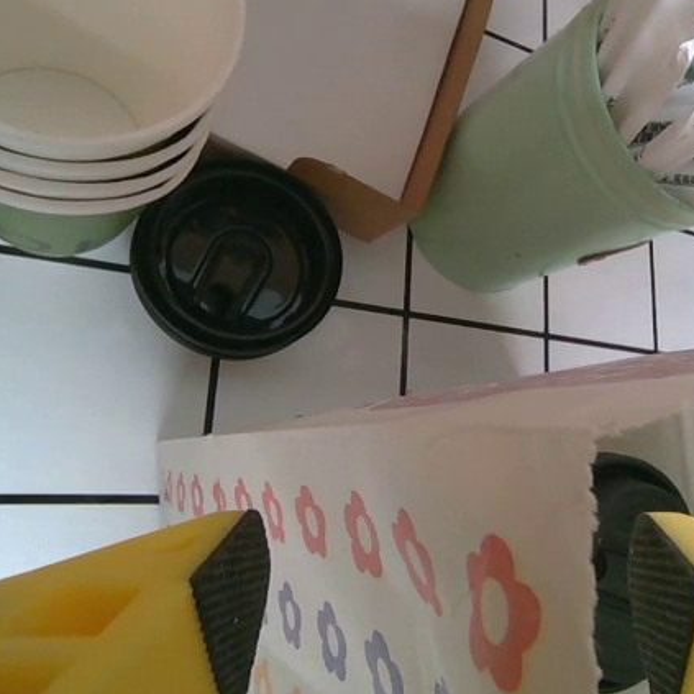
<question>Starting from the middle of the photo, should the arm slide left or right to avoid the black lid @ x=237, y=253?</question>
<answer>Right</answer>
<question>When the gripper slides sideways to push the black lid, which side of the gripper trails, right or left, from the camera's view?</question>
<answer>Right</answer>
